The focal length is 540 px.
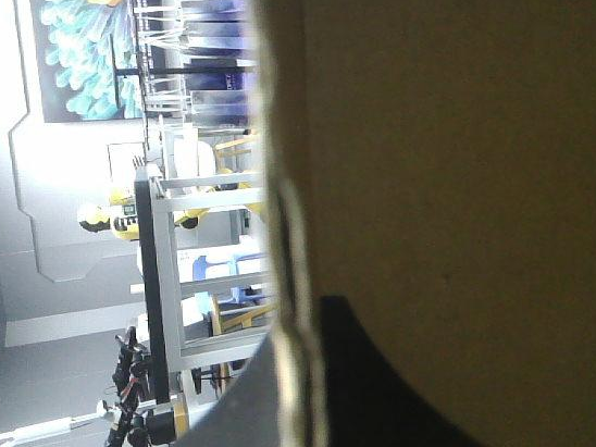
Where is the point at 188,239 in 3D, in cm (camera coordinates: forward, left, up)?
(499.0, 100.5, -14.8)

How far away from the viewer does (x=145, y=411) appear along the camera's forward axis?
2.070 metres

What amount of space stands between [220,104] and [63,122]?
349.9 centimetres

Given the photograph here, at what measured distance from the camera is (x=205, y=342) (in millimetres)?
2162

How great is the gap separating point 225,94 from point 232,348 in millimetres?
1057

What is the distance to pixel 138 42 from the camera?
7.626ft

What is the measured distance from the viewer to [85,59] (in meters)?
5.081

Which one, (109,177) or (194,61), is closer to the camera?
(194,61)

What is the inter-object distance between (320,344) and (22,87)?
18.661 ft

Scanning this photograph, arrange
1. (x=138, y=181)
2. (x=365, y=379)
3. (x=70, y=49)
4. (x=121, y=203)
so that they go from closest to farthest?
(x=365, y=379)
(x=138, y=181)
(x=121, y=203)
(x=70, y=49)

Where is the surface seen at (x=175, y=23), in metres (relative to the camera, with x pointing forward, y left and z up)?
(2.355, 0.540, 0.886)

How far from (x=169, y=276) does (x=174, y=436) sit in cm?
58.0

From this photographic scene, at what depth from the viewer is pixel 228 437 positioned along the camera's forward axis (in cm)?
6.9

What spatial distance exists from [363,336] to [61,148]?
223.15 inches

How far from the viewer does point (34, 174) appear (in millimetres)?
5230

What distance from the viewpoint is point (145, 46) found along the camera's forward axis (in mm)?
2348

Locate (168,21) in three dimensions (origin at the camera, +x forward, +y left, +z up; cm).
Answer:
(236.9, 57.6, 90.0)

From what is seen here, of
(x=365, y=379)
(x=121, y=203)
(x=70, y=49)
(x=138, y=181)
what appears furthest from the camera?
(x=70, y=49)

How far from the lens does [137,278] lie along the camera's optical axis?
5.712 m

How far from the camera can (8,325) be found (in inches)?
213.05

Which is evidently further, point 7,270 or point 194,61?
point 7,270

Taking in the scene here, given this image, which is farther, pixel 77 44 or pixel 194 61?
pixel 77 44

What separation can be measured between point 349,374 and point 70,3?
564.5cm
